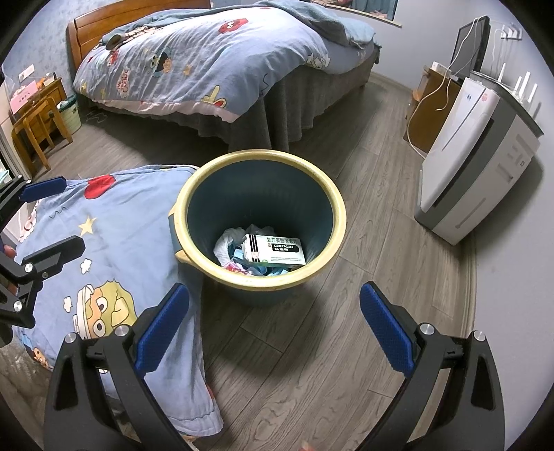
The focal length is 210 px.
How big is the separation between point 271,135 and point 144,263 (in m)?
0.413

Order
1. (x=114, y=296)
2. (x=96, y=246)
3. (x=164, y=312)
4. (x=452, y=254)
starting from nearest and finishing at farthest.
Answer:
(x=164, y=312) → (x=114, y=296) → (x=96, y=246) → (x=452, y=254)

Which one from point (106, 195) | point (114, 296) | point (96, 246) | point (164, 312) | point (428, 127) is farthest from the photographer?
point (428, 127)

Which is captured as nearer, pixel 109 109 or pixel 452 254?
pixel 452 254

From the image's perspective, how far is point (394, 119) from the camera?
1211 millimetres

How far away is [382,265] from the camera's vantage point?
1.861 feet

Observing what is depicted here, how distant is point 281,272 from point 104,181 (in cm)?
44.0

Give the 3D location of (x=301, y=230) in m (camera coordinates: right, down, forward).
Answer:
(0.060, 0.008, 0.471)

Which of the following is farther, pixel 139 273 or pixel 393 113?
pixel 393 113

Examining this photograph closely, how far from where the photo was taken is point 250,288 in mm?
244

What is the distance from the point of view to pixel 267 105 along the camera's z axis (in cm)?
44.1

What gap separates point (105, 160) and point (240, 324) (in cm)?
96.8

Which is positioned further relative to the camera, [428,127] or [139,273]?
[428,127]

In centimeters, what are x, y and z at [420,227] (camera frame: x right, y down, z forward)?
(54.8, -0.1, 66.3)

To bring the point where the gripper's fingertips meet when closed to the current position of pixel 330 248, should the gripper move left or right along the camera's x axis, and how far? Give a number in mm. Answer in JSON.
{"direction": "right", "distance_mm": 73}

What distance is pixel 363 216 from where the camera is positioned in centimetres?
66.4

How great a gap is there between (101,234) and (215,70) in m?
0.373

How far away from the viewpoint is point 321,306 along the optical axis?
492mm

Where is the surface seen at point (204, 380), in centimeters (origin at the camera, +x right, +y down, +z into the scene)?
(-11.5, 25.3, 27.1)

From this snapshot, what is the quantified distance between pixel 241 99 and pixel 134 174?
26.1cm

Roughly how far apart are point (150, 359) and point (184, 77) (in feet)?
2.038

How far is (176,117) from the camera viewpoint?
1.995 ft

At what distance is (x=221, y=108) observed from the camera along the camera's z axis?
1.067ft

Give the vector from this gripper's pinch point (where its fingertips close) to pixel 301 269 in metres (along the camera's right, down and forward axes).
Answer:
(0.033, 0.016, 0.129)

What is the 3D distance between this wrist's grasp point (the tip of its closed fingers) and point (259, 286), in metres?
0.118

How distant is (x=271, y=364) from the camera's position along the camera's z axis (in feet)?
1.333

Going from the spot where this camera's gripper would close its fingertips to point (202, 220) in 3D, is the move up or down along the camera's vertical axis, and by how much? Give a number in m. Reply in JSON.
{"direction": "up", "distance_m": 0.048}
